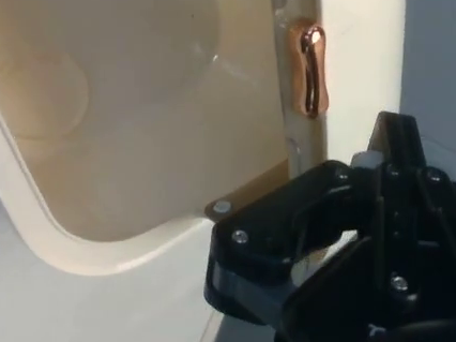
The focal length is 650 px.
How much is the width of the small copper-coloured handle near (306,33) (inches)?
0.5 inches.
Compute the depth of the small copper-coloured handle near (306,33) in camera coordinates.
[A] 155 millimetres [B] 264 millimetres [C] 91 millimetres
B
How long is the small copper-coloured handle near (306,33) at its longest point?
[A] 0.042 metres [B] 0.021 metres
A
